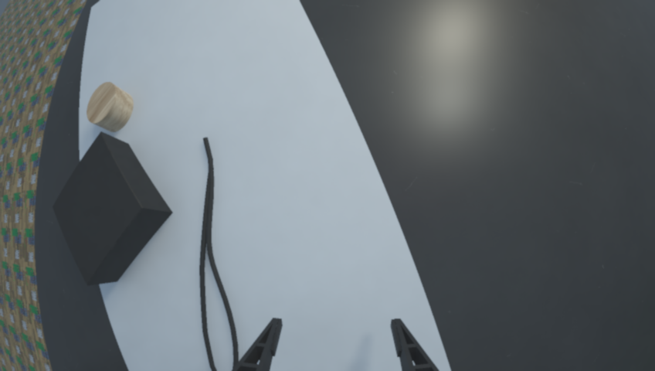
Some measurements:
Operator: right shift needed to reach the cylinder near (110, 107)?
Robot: no
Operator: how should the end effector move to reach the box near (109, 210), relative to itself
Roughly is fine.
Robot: left by 17 cm, up by 5 cm and forward by 3 cm
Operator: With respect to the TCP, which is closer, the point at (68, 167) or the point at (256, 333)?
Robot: the point at (256, 333)
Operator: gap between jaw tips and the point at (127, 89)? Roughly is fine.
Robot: 28 cm
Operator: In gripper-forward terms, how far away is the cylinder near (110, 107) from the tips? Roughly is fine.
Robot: 8 cm
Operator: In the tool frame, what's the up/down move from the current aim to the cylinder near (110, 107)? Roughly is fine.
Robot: up by 13 cm
